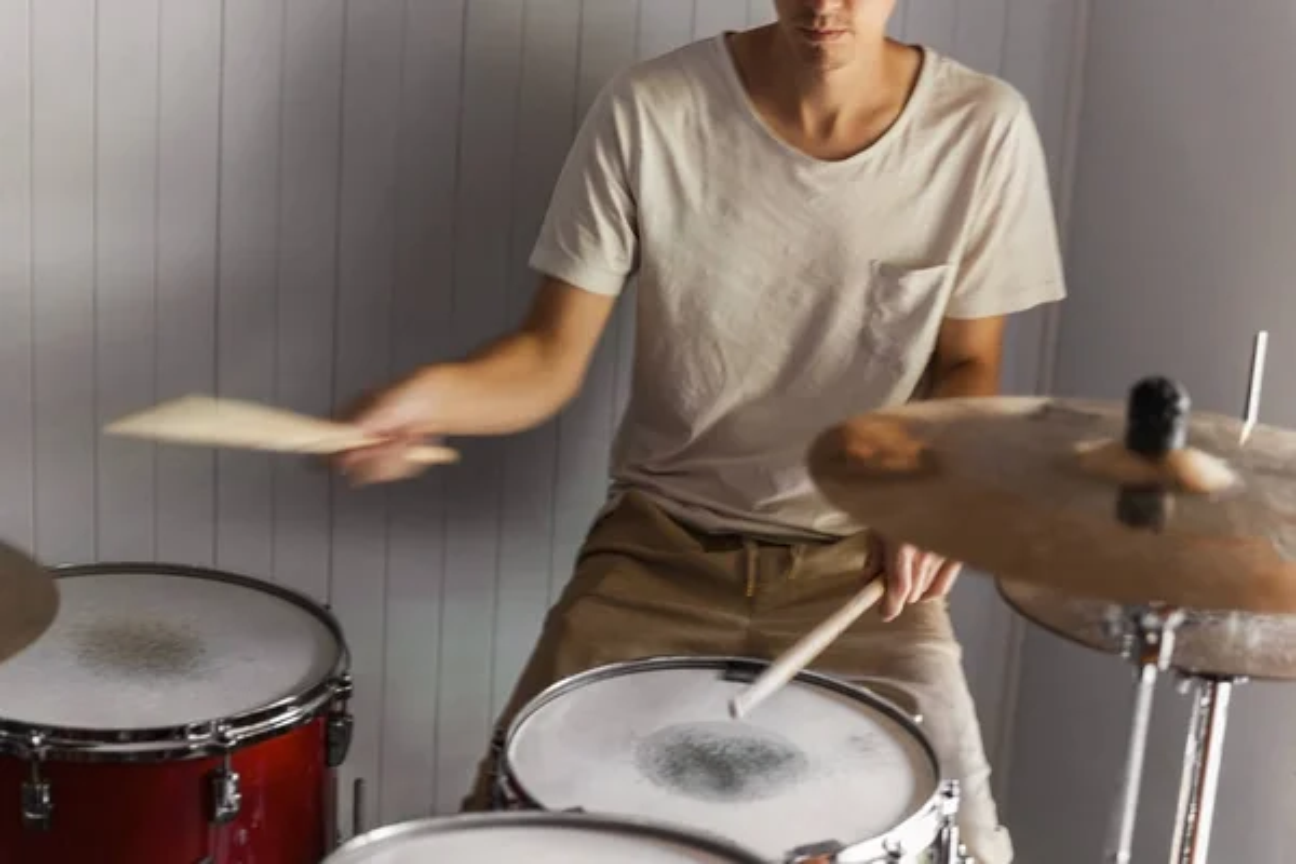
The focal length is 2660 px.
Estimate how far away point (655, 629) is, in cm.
265.7
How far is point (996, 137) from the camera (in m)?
2.74
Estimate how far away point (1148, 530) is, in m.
2.02
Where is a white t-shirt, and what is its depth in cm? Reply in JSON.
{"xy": [787, 271], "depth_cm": 273.6}
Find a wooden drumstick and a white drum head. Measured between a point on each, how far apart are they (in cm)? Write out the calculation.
Wooden drumstick: pixel (255, 430), depth ≈ 228.1 cm
White drum head: pixel (722, 757), depth ≈ 230.5 cm
Gap in the image plane ≈ 49.0 cm
Depth gap = 230.5 - 228.1 = 2.4 cm
Straight-line distance = √(gap in the image plane² + depth gap²) = √(49.0² + 2.4²) = 49.1 cm
